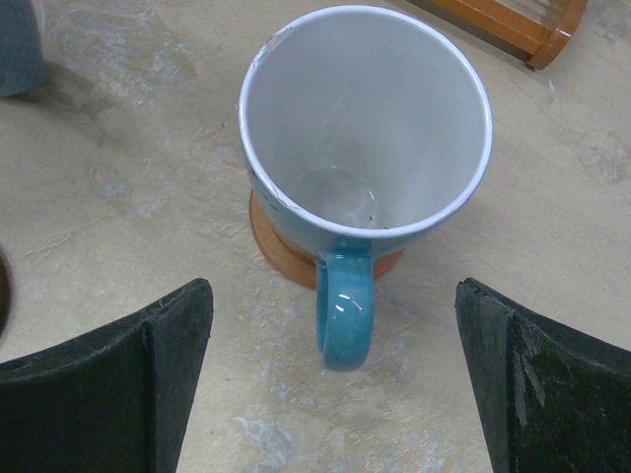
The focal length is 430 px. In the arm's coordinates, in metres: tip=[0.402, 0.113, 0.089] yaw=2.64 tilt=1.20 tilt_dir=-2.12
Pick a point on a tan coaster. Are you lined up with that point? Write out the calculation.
Tan coaster: at (288, 260)
Where the gripper would land, going straight down: (333, 287)
Gap right in the picture: about -0.016 m
Gap up in the picture: about 0.028 m
Picture right, in the arm's axes = (cos(yaw), sin(yaw)) = (cos(2.64), sin(2.64)) = (-0.877, 0.481)
Picture up, in the arm's axes = (-sin(yaw), cos(yaw)) = (-0.481, -0.877)
Move = gap right * picture right + gap up * picture up = -0.016 * (-0.877, 0.481) + 0.028 * (-0.481, -0.877) = (0.001, -0.032) m
New position = tip + move = (0.402, 0.113) + (0.001, -0.032) = (0.403, 0.081) m
Length of the move = sqrt(0.001^2 + (-0.032)^2) = 0.032 m
Lined up (within 0.02 m)? 0.032 >= 0.02, so no
